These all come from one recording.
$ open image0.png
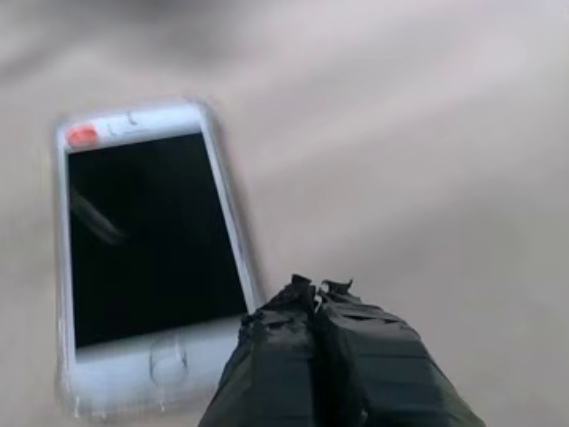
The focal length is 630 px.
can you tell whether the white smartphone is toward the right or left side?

left

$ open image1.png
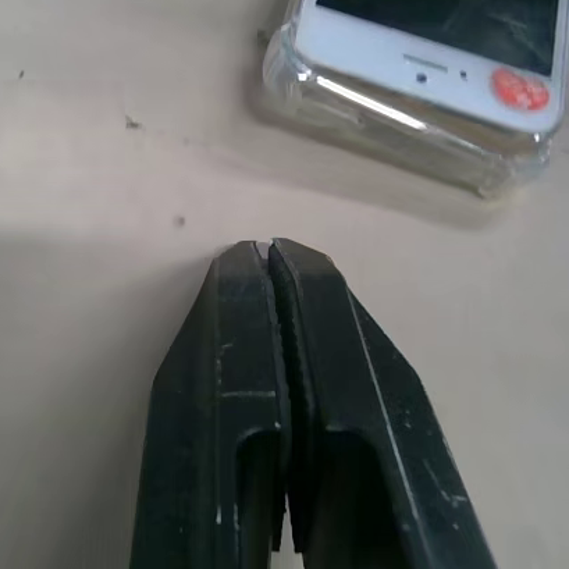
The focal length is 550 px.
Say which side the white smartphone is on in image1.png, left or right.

right

